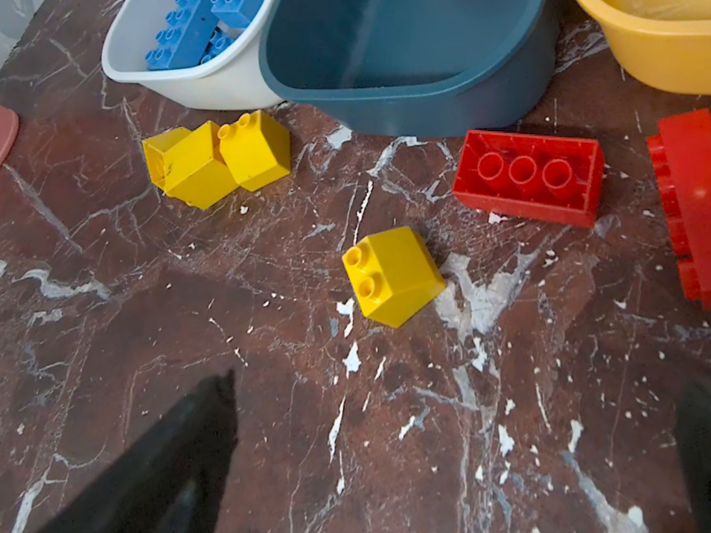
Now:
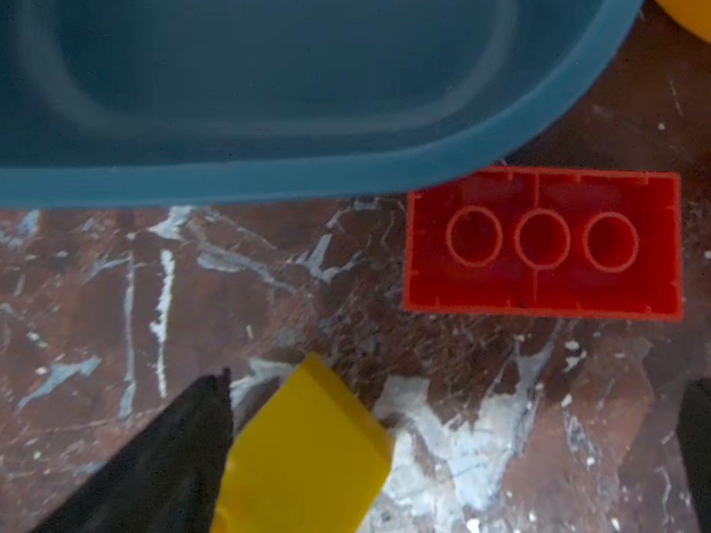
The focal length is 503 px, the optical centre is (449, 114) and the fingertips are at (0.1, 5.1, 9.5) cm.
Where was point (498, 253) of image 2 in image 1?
[499, 174]
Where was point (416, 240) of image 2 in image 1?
[464, 166]
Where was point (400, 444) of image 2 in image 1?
[448, 288]
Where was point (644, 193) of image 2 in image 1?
[578, 151]
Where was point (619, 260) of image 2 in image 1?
[559, 182]
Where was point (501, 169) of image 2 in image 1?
[507, 134]
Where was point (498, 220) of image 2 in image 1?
[502, 159]
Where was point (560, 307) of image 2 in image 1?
[528, 205]
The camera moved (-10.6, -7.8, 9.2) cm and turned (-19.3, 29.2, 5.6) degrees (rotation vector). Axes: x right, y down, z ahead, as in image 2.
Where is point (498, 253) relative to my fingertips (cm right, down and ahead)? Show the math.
Same point in image 1: (499, 174)
Lens distortion: small
With the camera's turn undone = (499, 174) rotated by (19.3, -29.2, -5.6) degrees = (223, 5)
Parallax in x = 223 - 498 = -275 px
Pixels from centre = 223 - 449 = -226 px
Depth = (focal length * move right - pixels from centre * move ahead) / parallax = (503 * (-10.6) - (-226) * 9.2) / (-275) = (-5331.8 - (-2079.2)) / (-275) = -3252.6 / (-275) = 11.8 cm
Right of the camera ≈ 1.1 cm
Down from the camera ≈ 3.1 cm
From the fingertips = (right, down, depth) - fingertips = (1.1, 3.1, 11.8) - (0.1, 5.1, 9.5) = (1.0, -2.0, 2.3) cm
Between the fingers? no
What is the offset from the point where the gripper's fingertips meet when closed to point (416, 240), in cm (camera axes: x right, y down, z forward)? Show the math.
Same point in image 1: (464, 166)
Lens distortion: small
With the camera's turn undone = (464, 166) rotated by (19.3, -29.2, -5.6) degrees = (179, -2)
Parallax in y = -2 - 240 = -242 px
Pixels from centre = -2 - 114 = -116 px
Depth = (focal length * move down - pixels from centre * move ahead) / parallax = (503 * (-7.8) - (-116) * 9.2) / (-242) = (-3923.4 - (-1067.2)) / (-242) = -2856.2 / (-242) = 11.8 cm
Right of the camera ≈ -0.8 cm
Down from the camera ≈ 2.8 cm
From the fingertips = (right, down, depth) - fingertips = (-0.8, 2.8, 11.8) - (0.1, 5.1, 9.5) = (-0.9, -2.3, 2.3) cm
Between the fingers? no
